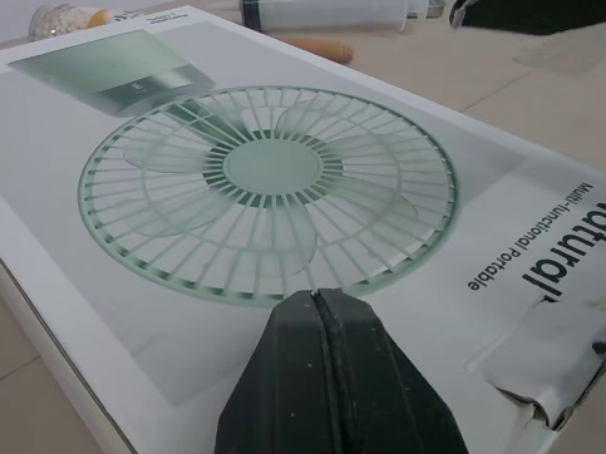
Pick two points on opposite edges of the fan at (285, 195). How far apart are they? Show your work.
Physical size ≈ 10.9 cm
Endpoints: (79, 195), (456, 195)
Size in pixels = 456 - 79 = 377 px
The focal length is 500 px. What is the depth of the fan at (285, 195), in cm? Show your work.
Depth = focal length × physical size / size in pixels = 500 × 10.9 / 377 = 14.5 cm
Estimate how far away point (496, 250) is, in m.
0.13
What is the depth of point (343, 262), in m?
0.12
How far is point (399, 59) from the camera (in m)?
0.43
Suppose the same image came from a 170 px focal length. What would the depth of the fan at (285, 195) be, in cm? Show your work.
Depth = focal length × physical size / size in pixels = 170 × 10.9 / 377 = 4.9 cm
